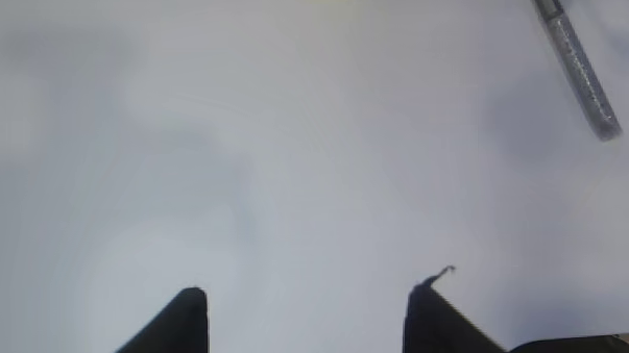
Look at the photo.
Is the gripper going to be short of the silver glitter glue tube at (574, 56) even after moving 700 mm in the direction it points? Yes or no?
No
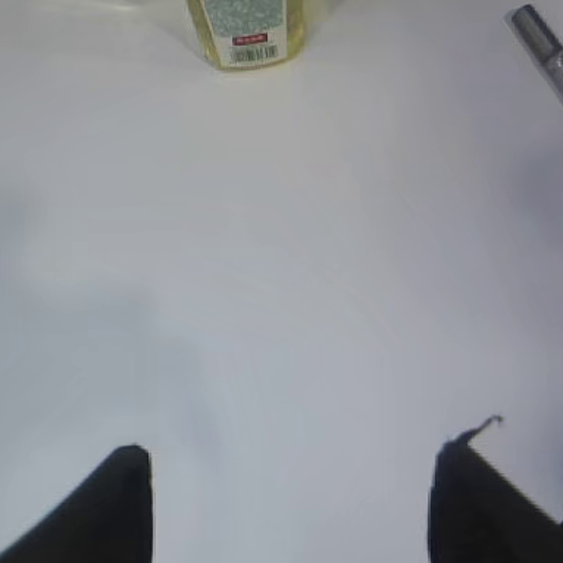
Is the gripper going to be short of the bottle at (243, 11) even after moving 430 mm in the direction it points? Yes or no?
No
